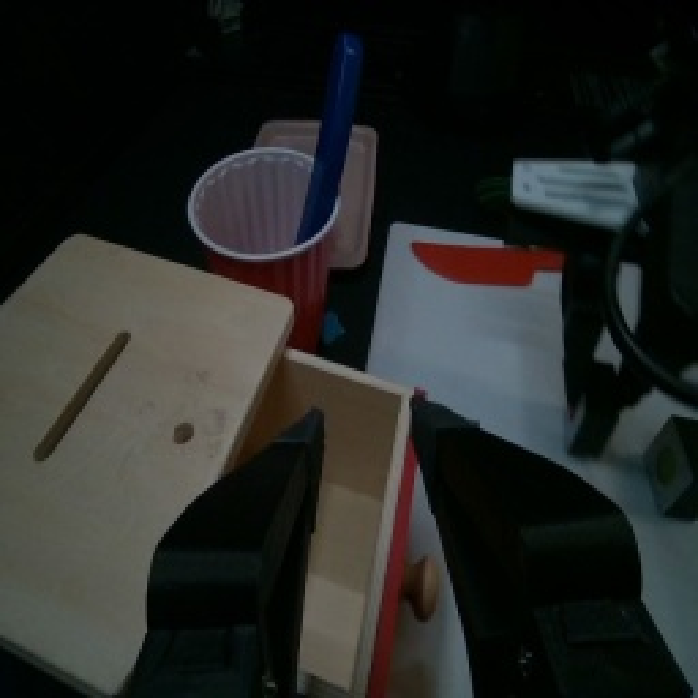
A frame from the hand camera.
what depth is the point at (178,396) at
7.1 inches
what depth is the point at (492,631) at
3.9 inches
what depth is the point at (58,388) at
7.2 inches
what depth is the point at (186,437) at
6.9 inches
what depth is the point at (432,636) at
8.8 inches
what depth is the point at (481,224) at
16.3 inches
